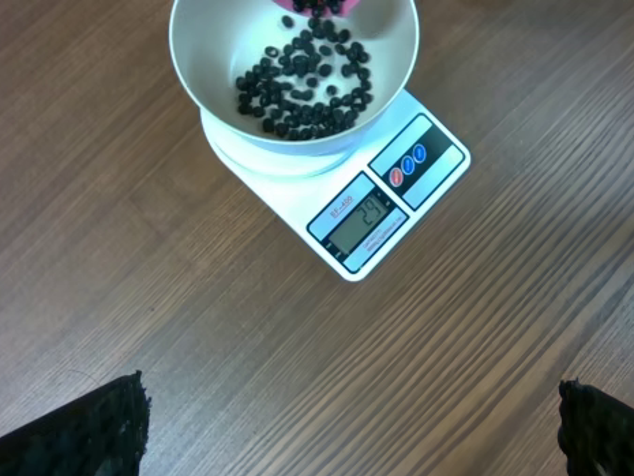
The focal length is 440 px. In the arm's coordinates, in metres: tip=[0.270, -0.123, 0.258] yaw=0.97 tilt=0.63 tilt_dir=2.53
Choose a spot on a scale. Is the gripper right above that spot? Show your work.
Scale: pixel (353, 197)
Going straight down, the gripper lands at: (357, 345)
Error right in the picture ≈ -0.004 m
Error up in the picture ≈ 0.119 m
Picture right, in the arm's axes = (cos(yaw), sin(yaw)) = (cos(0.97), sin(0.97)) = (0.565, 0.825)
Picture up, in the arm's axes = (-sin(yaw), cos(yaw)) = (-0.825, 0.565)
Move = error right × picture right + error up × picture up = -0.004 × (0.565, 0.825) + 0.119 × (-0.825, 0.565) = (-0.100, 0.064) m
Target = tip + move = (0.270, -0.123) + (-0.100, 0.064) = (0.170, -0.059) m
Distance to move = √((-0.100)² + 0.064²) = 0.119 m
Lined up (within 0.02 m)? 0.119 ≥ 0.02, so no
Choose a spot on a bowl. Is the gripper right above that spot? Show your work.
Bowl: pixel (222, 32)
Going straight down, the gripper lands at: (357, 345)
Error right in the picture ≈ -0.105 m
Error up in the picture ≈ 0.236 m
Picture right, in the arm's axes = (cos(yaw), sin(yaw)) = (cos(0.97), sin(0.97)) = (0.565, 0.825)
Picture up, in the arm's axes = (-sin(yaw), cos(yaw)) = (-0.825, 0.565)
Move = error right × picture right + error up × picture up = -0.105 × (0.565, 0.825) + 0.236 × (-0.825, 0.565) = (-0.254, 0.047) m
Target = tip + move = (0.270, -0.123) + (-0.254, 0.047) = (0.016, -0.076) m
Distance to move = √((-0.254)² + 0.047²) = 0.258 m
Lined up (within 0.02 m)? 0.258 ≥ 0.02, so no
